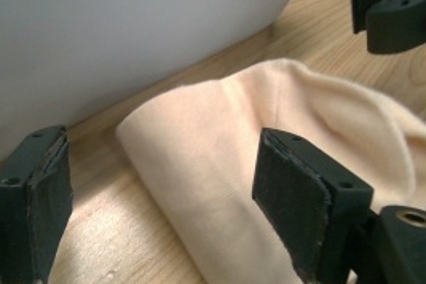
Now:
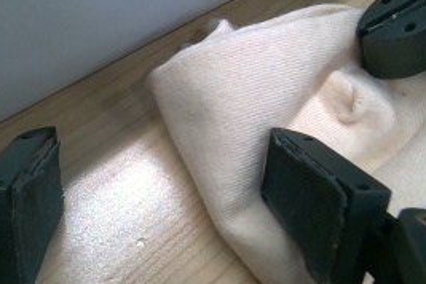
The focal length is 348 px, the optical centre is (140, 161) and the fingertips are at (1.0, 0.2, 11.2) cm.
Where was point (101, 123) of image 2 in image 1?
[76, 172]
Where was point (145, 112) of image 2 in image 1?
[118, 160]
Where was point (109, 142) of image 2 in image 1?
[85, 187]
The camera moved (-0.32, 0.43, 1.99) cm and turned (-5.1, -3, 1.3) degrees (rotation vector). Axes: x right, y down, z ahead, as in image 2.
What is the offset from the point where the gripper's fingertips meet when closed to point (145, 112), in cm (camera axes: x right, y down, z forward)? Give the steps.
In image 1: (118, 160)
Lens distortion: small
With the camera's turn undone = (118, 160) rotated by (5.1, 3, -1.3) degrees = (136, 129)
Parallax in y = 129 − 112 = 17 px
Pixels from centre = 129 − 161 = -32 px
Depth = (focal length × move down − pixels from centre × move ahead) ÷ parallax = (348 × 0.43 − (-32) × 1.99) ÷ 17 = (149.64 − (-63.68)) ÷ 17 = 213.32 ÷ 17 = 12.5 cm
Right of the camera = (x − centre x) × depth ÷ focal length = (145 − 140) × 12.5 ÷ 348 = 0.2 cm
Down from the camera = (y − centre y) × depth ÷ focal length = (112 − 161) × 12.5 ÷ 348 = -1.8 cm
From the fingertips = (right, down, depth) − fingertips = (0.2, -1.8, 12.5) − (1.0, 0.2, 11.2) = (-0.8, -2.0, 1.3) cm
Between the fingers? no
